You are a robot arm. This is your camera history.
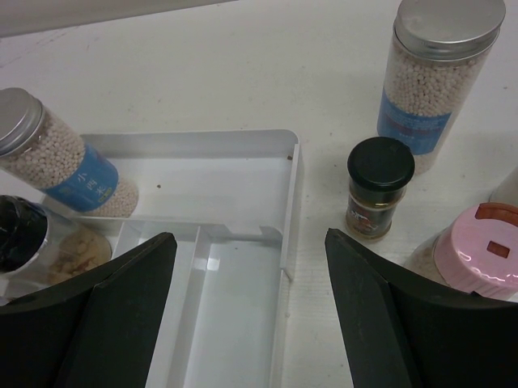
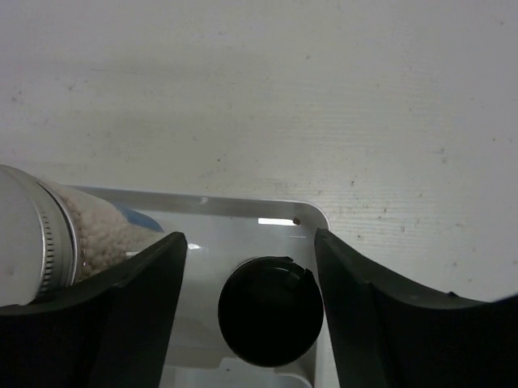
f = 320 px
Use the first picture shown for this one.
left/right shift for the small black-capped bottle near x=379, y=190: 78 mm to the right
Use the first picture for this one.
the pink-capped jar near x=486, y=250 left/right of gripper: right
